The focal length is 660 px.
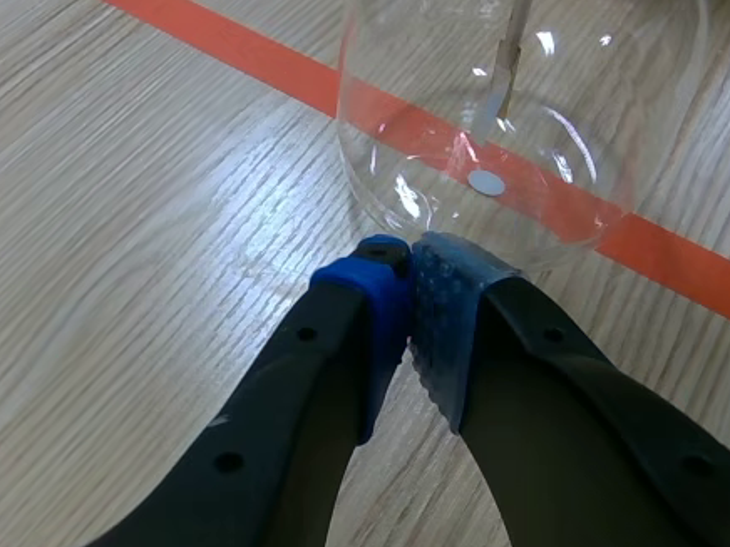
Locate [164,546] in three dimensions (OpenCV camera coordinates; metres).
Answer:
(-0.020, 0.027, 0.066)

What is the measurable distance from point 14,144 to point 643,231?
21.2cm

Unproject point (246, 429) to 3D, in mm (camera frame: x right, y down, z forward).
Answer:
(-15, 19, 82)

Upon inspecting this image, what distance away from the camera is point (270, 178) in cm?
21.6

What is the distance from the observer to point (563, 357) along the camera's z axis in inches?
3.84

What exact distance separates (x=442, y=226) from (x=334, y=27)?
3.97 inches

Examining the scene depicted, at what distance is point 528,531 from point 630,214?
0.133m

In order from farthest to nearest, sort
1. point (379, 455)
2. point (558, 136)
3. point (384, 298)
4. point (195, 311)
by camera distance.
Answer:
point (558, 136), point (195, 311), point (379, 455), point (384, 298)

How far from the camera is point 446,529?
0.164 meters

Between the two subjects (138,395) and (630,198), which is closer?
(138,395)

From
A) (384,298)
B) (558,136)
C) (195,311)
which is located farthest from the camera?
(558,136)

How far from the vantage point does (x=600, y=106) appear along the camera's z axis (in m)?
0.232

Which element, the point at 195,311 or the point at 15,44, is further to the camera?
the point at 15,44

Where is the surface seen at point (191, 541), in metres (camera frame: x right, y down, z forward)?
(-0.017, 0.027, 0.067)

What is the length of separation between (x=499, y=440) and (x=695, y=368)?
0.099 meters

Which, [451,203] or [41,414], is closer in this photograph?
[41,414]

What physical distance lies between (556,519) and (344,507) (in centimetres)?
8.0

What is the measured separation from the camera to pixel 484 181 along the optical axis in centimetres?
21.4

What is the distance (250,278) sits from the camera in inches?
7.80

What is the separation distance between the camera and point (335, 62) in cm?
24.2

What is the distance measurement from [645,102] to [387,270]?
15.5 cm

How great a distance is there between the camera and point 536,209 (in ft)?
0.688

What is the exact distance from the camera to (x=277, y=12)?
256mm
